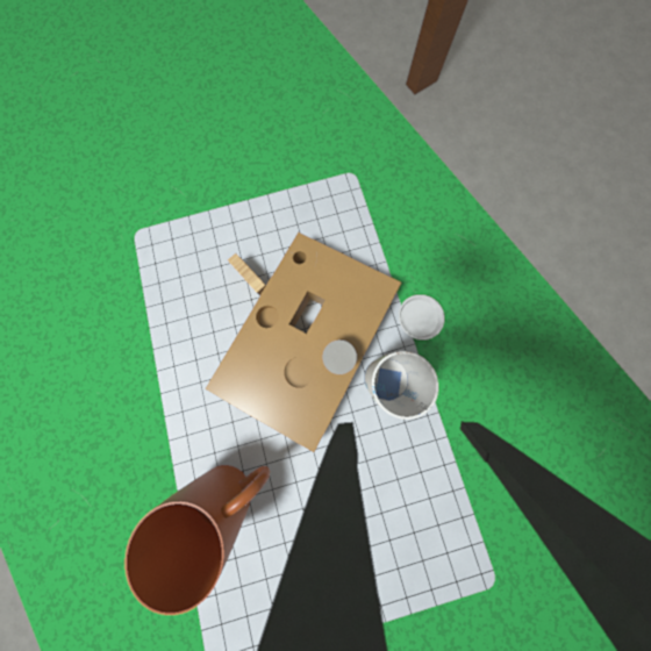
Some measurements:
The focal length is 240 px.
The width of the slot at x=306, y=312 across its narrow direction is 2.2 cm.
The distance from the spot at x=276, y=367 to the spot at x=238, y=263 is 13.0 cm.
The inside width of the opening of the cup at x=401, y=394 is 5.3 cm.
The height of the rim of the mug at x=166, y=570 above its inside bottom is 8.1 cm.
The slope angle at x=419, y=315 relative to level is 0 degrees.
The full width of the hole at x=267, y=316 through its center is 2.5 cm.
